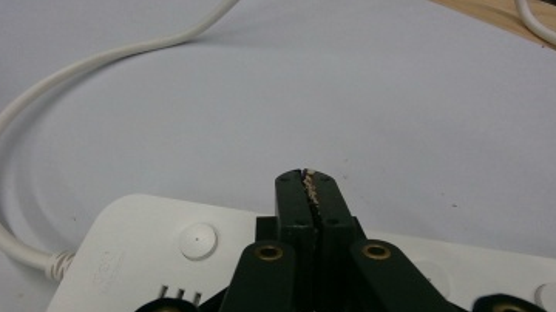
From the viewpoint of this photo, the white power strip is 0.128 m away.
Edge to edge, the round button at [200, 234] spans 0.014 m.
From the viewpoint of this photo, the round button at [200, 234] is 0.129 m away.
